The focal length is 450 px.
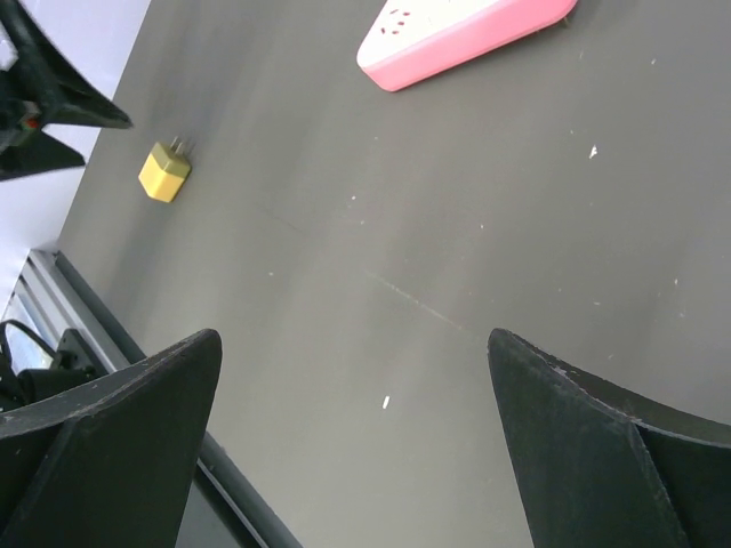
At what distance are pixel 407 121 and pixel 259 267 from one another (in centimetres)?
16.3

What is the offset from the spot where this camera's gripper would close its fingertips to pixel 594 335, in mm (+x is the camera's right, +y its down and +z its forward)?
(118, 8, 73)

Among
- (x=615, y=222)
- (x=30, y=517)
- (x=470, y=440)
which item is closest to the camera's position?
(x=30, y=517)

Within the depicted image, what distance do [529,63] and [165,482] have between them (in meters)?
0.279

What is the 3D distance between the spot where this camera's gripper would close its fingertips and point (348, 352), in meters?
0.158

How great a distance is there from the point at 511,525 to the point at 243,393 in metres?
0.216

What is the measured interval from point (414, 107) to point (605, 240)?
0.155 metres

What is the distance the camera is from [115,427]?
85 millimetres

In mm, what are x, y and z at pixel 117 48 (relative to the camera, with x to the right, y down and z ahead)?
(-347, -320, 617)

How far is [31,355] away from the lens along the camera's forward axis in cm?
58.8

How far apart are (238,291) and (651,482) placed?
34.6 centimetres

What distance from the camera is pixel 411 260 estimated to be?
288mm

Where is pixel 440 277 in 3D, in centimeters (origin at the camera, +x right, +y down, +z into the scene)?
(4.6, 0.0, 27.4)

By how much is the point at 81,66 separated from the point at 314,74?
1.414 feet

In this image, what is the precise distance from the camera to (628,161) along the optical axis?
22.6cm

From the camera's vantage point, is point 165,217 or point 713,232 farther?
point 165,217

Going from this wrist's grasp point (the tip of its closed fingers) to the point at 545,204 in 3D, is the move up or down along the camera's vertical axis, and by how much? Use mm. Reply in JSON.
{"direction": "up", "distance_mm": 60}

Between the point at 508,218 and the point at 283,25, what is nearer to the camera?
the point at 508,218

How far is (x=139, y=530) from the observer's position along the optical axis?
95 millimetres

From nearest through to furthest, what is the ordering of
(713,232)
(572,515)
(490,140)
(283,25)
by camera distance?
(572,515)
(713,232)
(490,140)
(283,25)

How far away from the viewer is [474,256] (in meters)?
0.264

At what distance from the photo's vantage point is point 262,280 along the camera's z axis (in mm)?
363

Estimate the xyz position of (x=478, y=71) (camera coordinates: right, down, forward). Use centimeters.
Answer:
(7.2, -13.2, 28.3)

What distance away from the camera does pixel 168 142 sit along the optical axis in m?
0.483

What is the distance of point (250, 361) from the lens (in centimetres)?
35.6

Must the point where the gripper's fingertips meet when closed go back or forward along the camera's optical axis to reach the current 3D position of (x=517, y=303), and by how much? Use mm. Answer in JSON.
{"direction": "forward", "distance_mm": 97}

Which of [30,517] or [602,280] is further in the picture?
[602,280]
